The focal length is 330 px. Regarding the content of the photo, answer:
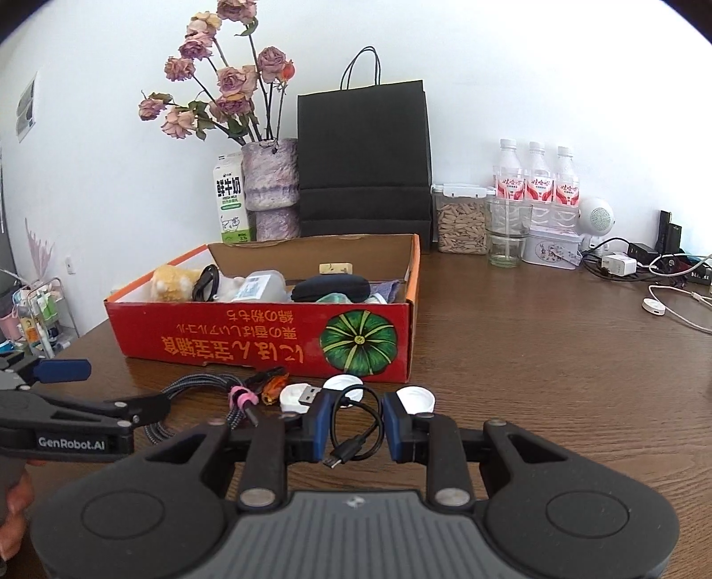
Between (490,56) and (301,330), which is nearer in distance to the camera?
(301,330)

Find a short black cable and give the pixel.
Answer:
(356, 434)

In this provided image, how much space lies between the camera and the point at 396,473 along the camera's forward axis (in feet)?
0.614

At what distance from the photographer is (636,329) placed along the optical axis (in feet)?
1.001

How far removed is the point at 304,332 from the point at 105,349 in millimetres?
311

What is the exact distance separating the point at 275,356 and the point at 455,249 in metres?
0.443

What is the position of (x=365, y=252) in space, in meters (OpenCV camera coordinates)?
(0.011, -0.096, 0.454)

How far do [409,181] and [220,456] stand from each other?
57.3cm

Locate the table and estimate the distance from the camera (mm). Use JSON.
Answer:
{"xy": [534, 356], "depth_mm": 284}

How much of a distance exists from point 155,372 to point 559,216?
720mm

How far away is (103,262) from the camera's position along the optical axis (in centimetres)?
105.4

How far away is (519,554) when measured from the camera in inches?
1.48

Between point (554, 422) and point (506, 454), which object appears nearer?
point (506, 454)

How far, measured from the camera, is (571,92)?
1.507 feet

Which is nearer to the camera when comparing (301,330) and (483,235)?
(301,330)

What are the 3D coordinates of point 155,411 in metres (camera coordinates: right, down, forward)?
(-0.125, 0.056, 0.173)

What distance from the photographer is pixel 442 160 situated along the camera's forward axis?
61.9 cm

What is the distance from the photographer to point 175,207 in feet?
2.791

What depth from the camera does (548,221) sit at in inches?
22.17
